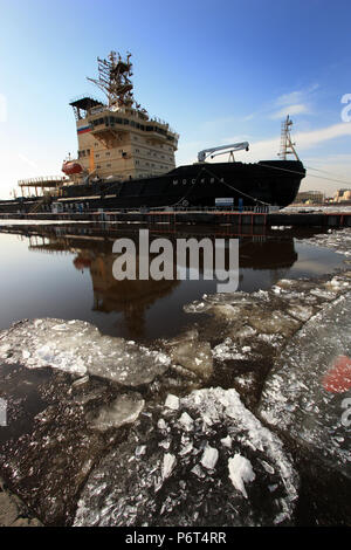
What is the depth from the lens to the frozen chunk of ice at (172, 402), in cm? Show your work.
Opposite edges: (171, 394), (171, 410)
Actual size parallel to the image plane ≈ 17.9 cm
Size in the image = 410 − 394 = 16 px
Focal length ≈ 230 px
Distance = focal length × actual size / size in the image = 230 × 17.9 / 16 = 257.3 cm
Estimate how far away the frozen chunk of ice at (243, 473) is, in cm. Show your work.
Opposite edges: (228, 458), (247, 497)
Actual size parallel to the image plane ≈ 36.2 cm
Size in the image = √((247 − 228)² + (497 − 458)²) = 43 px
Distance = focal length × actual size / size in the image = 230 × 36.2 / 43 = 193.6 cm
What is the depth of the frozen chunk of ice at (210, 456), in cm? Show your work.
Opposite edges: (214, 447), (206, 469)
Actual size parallel to the image plane ≈ 20.1 cm
Size in the image = √((214 − 206)² + (469 − 447)²) = 23 px
Distance = focal length × actual size / size in the image = 230 × 20.1 / 23 = 201.0 cm
